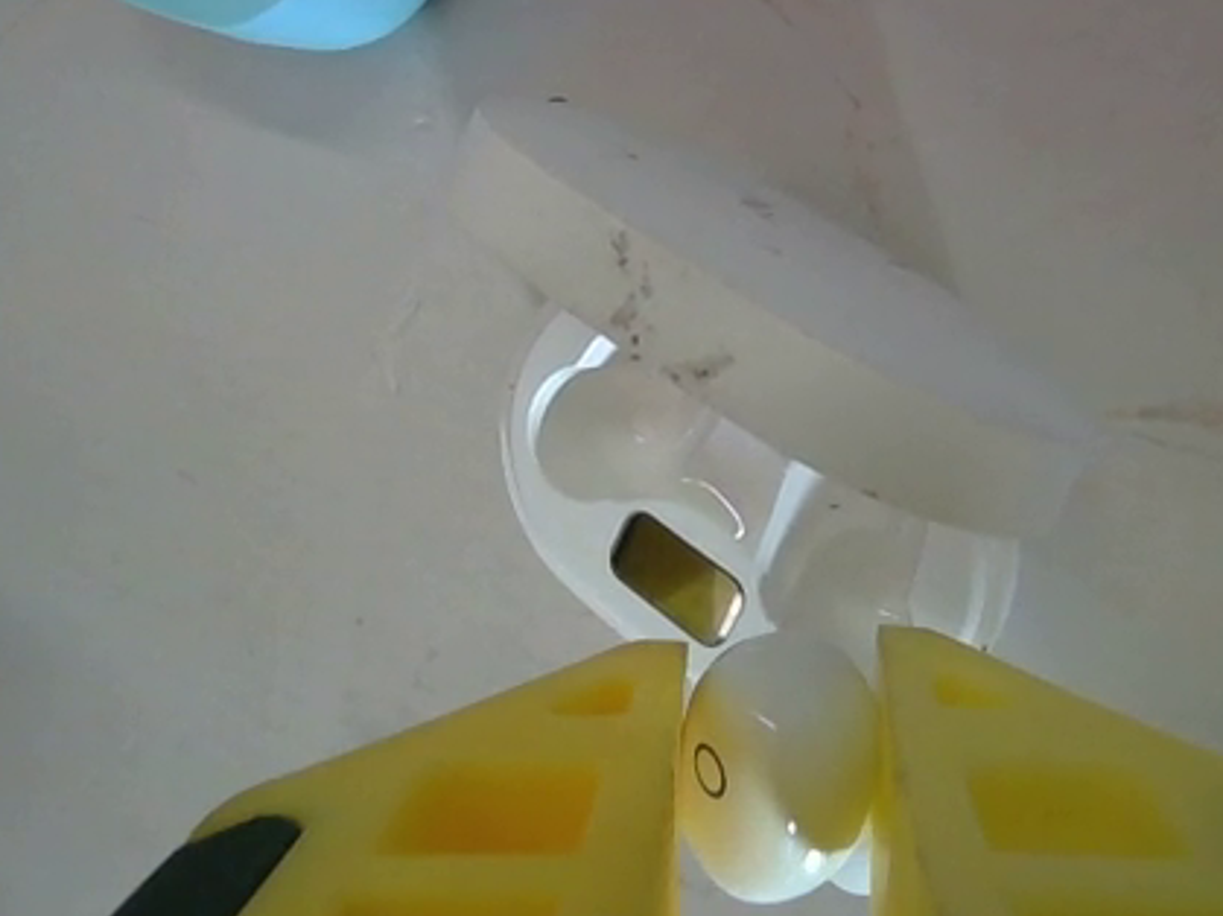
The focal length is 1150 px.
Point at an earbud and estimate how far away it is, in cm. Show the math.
Location: (777, 777)
Edge pixels: (777, 634), (777, 899)
Span in pixels = 899 - 634 = 265 px
Physical span ≈ 1.9 cm
Depth = focal length * physical span / span in pixels = 1150 * 1.9 / 265 = 8.2 cm
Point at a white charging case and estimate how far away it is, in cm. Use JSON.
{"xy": [763, 433], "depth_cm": 7.6}
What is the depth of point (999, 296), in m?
0.122
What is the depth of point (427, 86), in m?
0.154
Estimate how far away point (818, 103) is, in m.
0.130
